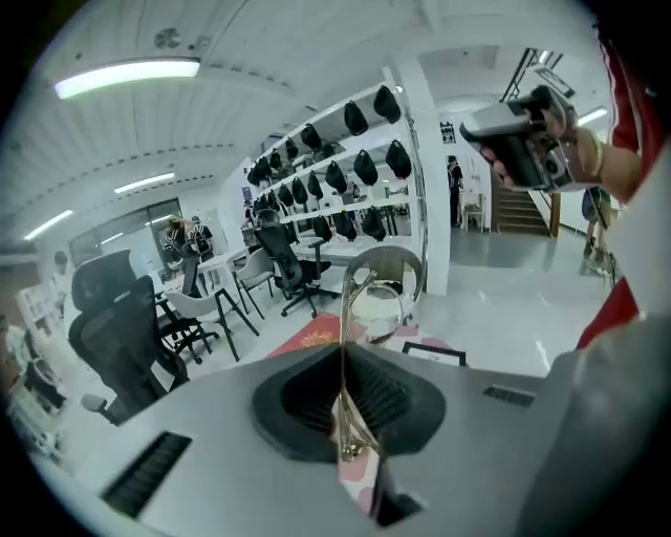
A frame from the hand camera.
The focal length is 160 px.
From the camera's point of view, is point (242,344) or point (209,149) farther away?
Point (209,149).
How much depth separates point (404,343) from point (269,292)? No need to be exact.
188 centimetres.
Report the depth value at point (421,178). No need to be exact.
128 centimetres.
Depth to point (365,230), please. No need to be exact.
117 centimetres.
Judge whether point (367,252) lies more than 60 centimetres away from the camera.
Yes.
